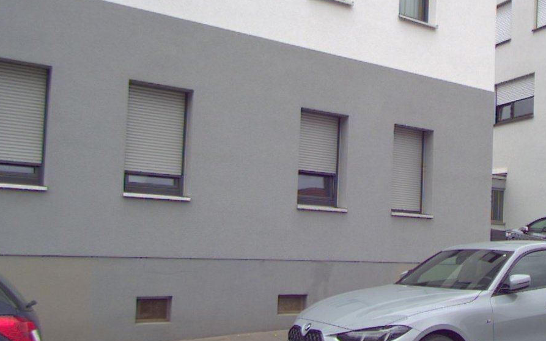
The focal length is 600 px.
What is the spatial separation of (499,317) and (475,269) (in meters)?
1.85

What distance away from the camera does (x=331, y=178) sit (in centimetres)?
990

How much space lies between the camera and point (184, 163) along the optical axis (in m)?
8.66

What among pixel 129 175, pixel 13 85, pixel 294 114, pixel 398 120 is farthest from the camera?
pixel 398 120

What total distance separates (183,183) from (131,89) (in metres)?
1.41

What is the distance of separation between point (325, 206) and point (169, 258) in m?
2.56

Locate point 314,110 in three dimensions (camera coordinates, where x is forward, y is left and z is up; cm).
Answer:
(985, -69, 92)

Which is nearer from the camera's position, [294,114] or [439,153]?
[294,114]

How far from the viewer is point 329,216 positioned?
9.50 metres

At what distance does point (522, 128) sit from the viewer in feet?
63.0

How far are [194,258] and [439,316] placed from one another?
4.36m

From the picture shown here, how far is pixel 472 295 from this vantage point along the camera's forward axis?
530 centimetres

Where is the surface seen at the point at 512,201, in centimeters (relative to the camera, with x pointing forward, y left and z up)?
(1927, -798, -99)

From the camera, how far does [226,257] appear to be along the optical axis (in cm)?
878

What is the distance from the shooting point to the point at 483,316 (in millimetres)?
5275

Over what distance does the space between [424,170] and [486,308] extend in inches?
214

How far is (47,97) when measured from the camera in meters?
7.99

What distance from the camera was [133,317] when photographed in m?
8.21

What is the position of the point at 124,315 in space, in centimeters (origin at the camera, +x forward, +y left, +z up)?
(810, 192, -184)

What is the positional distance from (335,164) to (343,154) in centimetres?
26

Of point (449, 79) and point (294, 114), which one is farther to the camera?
point (449, 79)

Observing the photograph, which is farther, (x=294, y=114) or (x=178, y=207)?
(x=294, y=114)

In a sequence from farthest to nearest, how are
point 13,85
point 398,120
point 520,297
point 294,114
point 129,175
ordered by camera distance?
point 398,120, point 294,114, point 129,175, point 13,85, point 520,297
